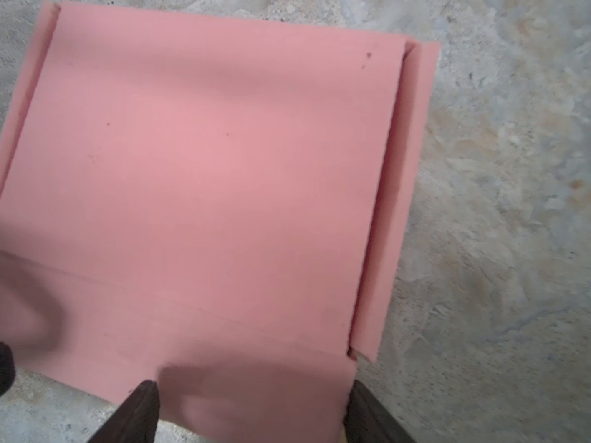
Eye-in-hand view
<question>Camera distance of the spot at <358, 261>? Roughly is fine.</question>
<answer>approximately 95 millimetres</answer>
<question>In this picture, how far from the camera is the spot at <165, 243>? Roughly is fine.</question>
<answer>approximately 94 millimetres</answer>
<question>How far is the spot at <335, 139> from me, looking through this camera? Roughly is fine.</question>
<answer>approximately 103 millimetres</answer>
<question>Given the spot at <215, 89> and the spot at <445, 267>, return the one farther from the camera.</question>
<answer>the spot at <445, 267></answer>
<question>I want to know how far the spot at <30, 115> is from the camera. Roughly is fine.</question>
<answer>approximately 102 millimetres</answer>
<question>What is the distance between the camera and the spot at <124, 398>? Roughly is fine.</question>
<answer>approximately 88 millimetres</answer>
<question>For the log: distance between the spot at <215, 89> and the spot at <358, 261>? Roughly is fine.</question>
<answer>approximately 78 millimetres</answer>
